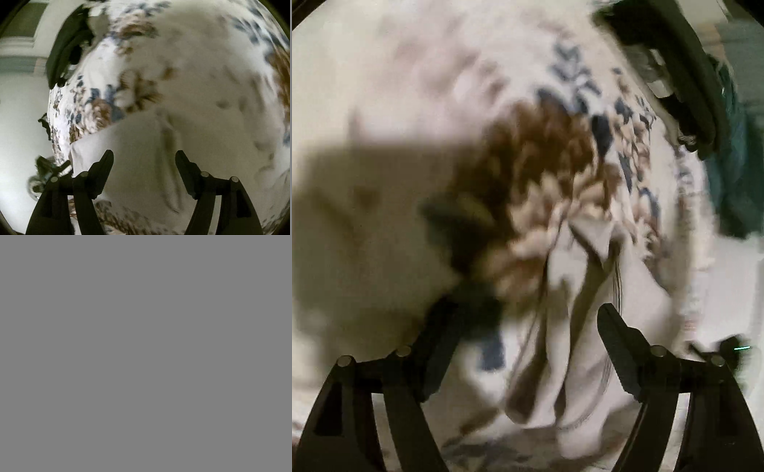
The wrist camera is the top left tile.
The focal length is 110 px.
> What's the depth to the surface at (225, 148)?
Close to 11.1cm.
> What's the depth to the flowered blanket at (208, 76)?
Close to 12.3cm.
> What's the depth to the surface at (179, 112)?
Close to 14.9cm.
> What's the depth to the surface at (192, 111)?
Close to 13.9cm.
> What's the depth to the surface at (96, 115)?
Close to 25.9cm.
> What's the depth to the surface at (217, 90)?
Close to 11.8cm.
